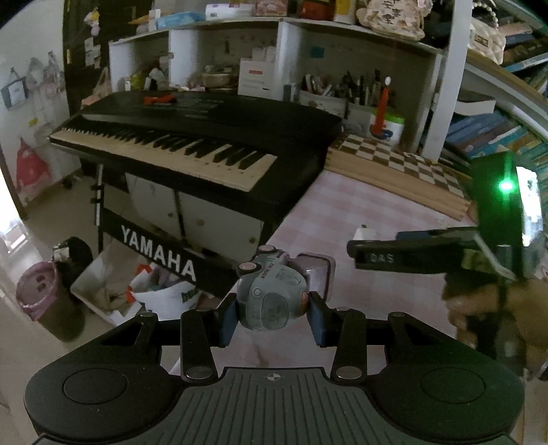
What is the depth value of the surface at (191, 341)?
It's about 76 millimeters away.
What is the depth value of the surface at (371, 325)?
It's about 92 millimeters away.
What is the depth value of the surface at (357, 53)?
It's about 622 millimeters away.
